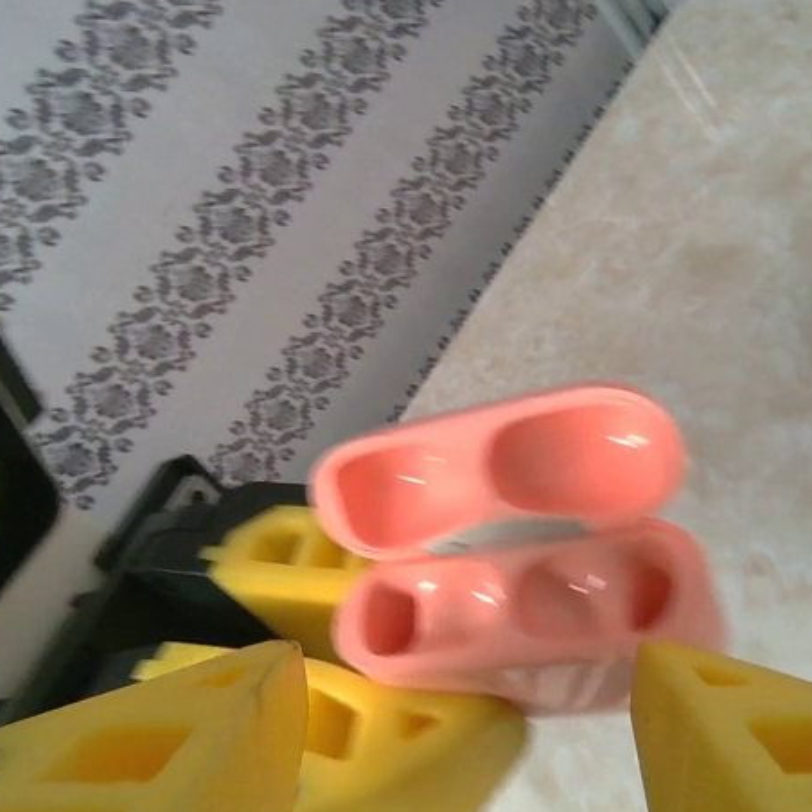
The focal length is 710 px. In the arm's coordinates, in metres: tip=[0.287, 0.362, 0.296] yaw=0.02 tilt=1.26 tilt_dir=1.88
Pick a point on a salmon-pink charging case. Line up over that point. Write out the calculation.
Salmon-pink charging case: at (539, 626)
Spot straight below the gripper: (531, 699)
Error right in the image ≈ 0.004 m
Error up in the image ≈ 0.009 m
Image right, in the arm's axes = (cos(yaw), sin(yaw)) = (cos(0.02), sin(0.02)) = (1.000, 0.020)
Image up, in the arm's axes = (-sin(yaw), cos(yaw)) = (-0.020, 1.000)
Move = error right × image right + error up × image up = 0.004 × (1.000, 0.020) + 0.009 × (-0.020, 1.000) = (0.004, 0.009) m
Target = tip + move = (0.287, 0.362) + (0.004, 0.009) = (0.291, 0.371) m
Distance to move = √(0.004² + 0.009²) = 0.010 m
Already lined up (within 0.02 m)? 0.010 < 0.02, so yes
